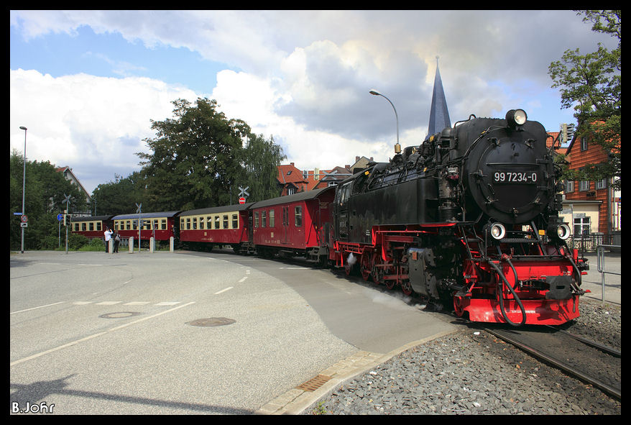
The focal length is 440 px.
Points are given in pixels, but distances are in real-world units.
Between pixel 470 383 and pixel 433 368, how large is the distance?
50 centimetres

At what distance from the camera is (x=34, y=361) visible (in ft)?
17.3

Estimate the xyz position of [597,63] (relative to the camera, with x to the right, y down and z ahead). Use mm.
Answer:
(12896, -6801, 19969)

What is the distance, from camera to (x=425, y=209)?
793 cm

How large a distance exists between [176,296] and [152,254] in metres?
18.4

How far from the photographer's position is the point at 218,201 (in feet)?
145

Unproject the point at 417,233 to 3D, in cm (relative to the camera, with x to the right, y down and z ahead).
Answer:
(199, 41, 855)

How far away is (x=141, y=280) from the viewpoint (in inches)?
529

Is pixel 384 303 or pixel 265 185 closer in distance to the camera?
pixel 384 303

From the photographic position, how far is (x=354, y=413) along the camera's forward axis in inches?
142

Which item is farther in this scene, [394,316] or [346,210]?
[346,210]

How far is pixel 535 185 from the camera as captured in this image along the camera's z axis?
7.40 m

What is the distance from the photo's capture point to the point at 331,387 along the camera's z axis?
4.07m

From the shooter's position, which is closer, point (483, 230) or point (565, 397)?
point (565, 397)

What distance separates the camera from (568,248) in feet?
23.8

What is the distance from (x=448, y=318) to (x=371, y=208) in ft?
13.2

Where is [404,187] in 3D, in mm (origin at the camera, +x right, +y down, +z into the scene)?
(1791, -507, 8812)

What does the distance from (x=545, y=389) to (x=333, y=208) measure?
437 inches

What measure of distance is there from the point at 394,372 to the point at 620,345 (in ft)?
11.1

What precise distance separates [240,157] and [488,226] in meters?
39.0

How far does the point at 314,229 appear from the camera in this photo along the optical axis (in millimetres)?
17281

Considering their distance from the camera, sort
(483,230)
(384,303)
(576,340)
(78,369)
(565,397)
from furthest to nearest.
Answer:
(384,303) → (483,230) → (576,340) → (78,369) → (565,397)

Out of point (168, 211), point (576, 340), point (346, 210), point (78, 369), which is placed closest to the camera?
point (78, 369)
